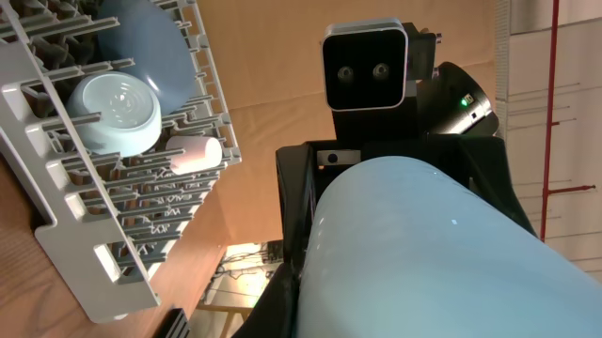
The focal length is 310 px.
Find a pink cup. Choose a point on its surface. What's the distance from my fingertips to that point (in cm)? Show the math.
Where the fingertips would meet: pixel (300, 277), depth ≈ 9.5 cm
Pink cup: pixel (193, 153), depth ≈ 55.8 cm
Forward = object depth − fingertip depth = 55.8 − 9.5 = 46.3 cm
Right of the fingertips ≈ -20.0 cm
Down from the fingertips ≈ -6.3 cm
Distance = √(forward² + right² + down²) = √(46.3² + (-20.0)² + (-6.3)²) = 50.8 cm
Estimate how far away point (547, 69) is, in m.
2.779
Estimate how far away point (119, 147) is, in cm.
39.1
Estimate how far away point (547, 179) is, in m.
3.116
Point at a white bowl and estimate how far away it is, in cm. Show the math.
Location: (118, 112)
Edge pixels: (105, 72), (125, 157)
Span in pixels = √((125 − 105)² + (157 − 72)²) = 87 px
Real span ≈ 11.3 cm
Depth = focal length × real span ÷ span in pixels = 310 × 11.3 ÷ 87 = 40.3 cm
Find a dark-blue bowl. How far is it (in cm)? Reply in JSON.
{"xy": [150, 47], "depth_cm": 46.8}
